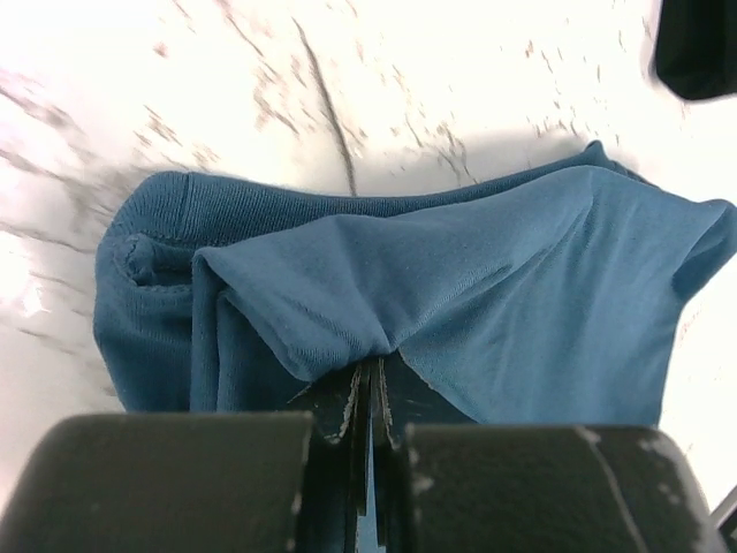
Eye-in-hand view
> Along the viewing direction, how far away is point (382, 211)?
1: 3.9 inches 2: 2.7 inches 3: 5.6 inches
3
> For this image, determine the depth of the shirt at (150, 230).
1: 16.0 inches 2: 8.4 inches 3: 30.7 inches 4: 4.4 inches
4
> Given 3.8 inches, is point (443, 270) nearer the camera than that?
1: Yes 2: No
2
> How far back from the lens is point (418, 409)?
1: 6.8 inches 2: 3.1 inches 3: 1.4 inches
2
> the depth at point (389, 316)?
1: 23.6 inches 2: 5.0 inches 3: 10.9 inches 4: 51.3 inches
2
> Is it point (617, 153) or point (42, 376) that's closer to the camera?
1: point (42, 376) 2: point (617, 153)
1
> Give an estimate of the distance between point (42, 376) and the shirt at (150, 230).
1: 0.2 inches 2: 0.5 inches 3: 0.9 inches 4: 1.8 inches
4
> Estimate the camera's range to point (578, 24).
1: 3.2 inches 2: 6.4 inches 3: 1.6 inches
2
